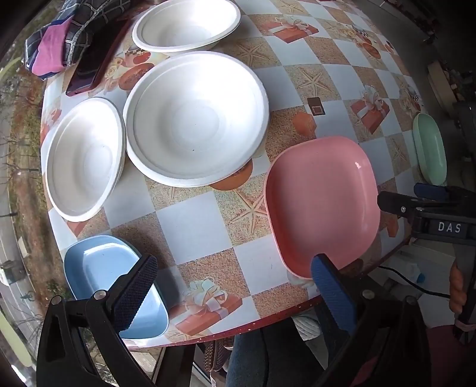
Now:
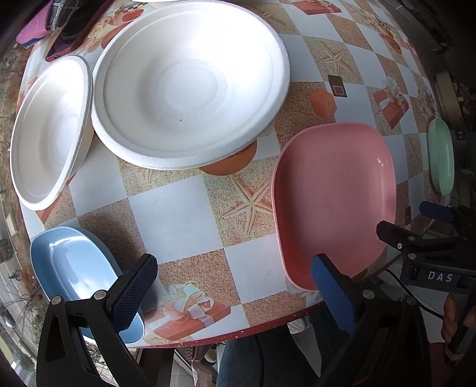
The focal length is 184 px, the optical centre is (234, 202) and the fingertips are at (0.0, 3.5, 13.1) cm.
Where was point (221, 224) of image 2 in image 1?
[230, 228]
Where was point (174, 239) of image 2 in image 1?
[193, 242]
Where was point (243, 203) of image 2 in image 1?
[245, 210]
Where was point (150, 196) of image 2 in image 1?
[173, 209]
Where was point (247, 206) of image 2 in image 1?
[249, 212]
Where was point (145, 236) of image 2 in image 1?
[169, 241]
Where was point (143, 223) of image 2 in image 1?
[168, 231]
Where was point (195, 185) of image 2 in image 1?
[208, 198]
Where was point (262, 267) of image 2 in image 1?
[266, 262]
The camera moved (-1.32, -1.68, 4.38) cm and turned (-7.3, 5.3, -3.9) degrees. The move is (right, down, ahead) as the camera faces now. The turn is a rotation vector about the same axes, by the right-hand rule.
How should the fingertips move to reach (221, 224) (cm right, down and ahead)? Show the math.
In image 1: (230, 228)
Lens distortion: small
Corrected for the turn = (230, 228) rotated by (7.3, -5.3, 3.9) degrees = (212, 204)
Disparity in y = 204 - 224 = -20 px
Pixels from centre = 204 - 202 = 2 px
Depth = (focal length * move down - pixels from centre * move ahead) / disparity = (184 * (-1.68) - 2 * 4.38) / (-20) = (-309.12 - 8.76) / (-20) = -317.88 / (-20) = 15.9 cm
Right of the camera = (x - centre x) * depth / focal length = (221 - 234) * 15.9 / 184 = -1.1 cm
Down from the camera = (y - centre y) * depth / focal length = (224 - 202) * 15.9 / 184 = 1.9 cm
From the fingertips = (right, down, depth) - fingertips = (-1.1, 1.9, 15.9) - (0.0, 3.5, 13.1) = (-1.1, -1.6, 2.8) cm
Between the fingers? no
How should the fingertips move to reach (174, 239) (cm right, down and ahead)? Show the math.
In image 1: (193, 242)
Lens distortion: small
Corrected for the turn = (193, 242) rotated by (7.3, -5.3, 3.9) degrees = (174, 215)
Disparity in y = 215 - 239 = -24 px
Pixels from centre = 215 - 202 = 13 px
Depth = (focal length * move down - pixels from centre * move ahead) / disparity = (184 * (-1.68) - 13 * 4.38) / (-24) = (-309.12 - 56.94) / (-24) = -366.06 / (-24) = 15.3 cm
Right of the camera ≈ -5.2 cm
Down from the camera ≈ 3.2 cm
From the fingertips = (right, down, depth) - fingertips = (-5.2, 3.2, 15.3) - (0.0, 3.5, 13.1) = (-5.2, -0.3, 2.2) cm
Between the fingers? no
